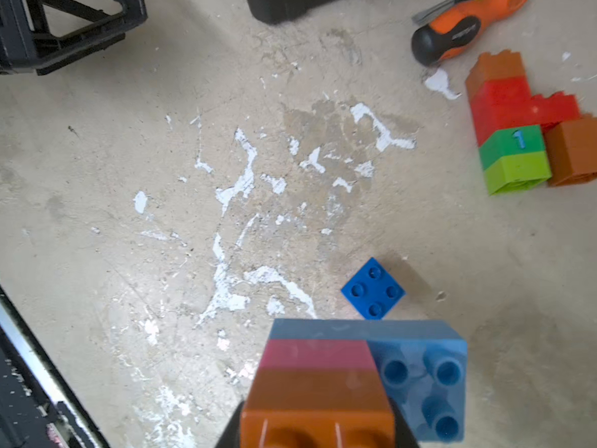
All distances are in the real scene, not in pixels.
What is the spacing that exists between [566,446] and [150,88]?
16.62 inches

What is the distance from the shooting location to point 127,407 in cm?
26.5

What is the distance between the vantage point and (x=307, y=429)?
0.07 meters

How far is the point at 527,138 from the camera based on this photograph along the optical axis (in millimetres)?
243

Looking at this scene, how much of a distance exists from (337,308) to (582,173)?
198mm

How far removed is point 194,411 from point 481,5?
0.38m

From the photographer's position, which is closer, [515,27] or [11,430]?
[11,430]

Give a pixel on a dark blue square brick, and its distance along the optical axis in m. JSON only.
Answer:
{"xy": [373, 289], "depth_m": 0.227}

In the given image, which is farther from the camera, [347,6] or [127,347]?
[347,6]

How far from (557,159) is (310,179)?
0.19 m

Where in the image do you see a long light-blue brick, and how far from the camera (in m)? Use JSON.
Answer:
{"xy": [421, 379], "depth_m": 0.106}

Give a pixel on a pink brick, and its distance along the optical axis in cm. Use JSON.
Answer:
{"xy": [316, 356], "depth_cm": 9.6}

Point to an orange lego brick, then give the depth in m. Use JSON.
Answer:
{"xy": [316, 442], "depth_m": 0.069}

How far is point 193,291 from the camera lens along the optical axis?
27.7 centimetres

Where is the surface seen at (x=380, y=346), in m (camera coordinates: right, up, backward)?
(0.026, -0.036, -0.107)

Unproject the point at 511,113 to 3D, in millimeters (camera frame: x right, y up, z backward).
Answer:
(158, 77, -248)

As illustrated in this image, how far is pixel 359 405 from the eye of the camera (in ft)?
0.24

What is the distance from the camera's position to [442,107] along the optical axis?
0.943ft

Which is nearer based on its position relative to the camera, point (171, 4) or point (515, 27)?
point (515, 27)

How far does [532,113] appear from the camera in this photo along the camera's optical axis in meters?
0.25

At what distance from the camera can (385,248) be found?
27.0cm
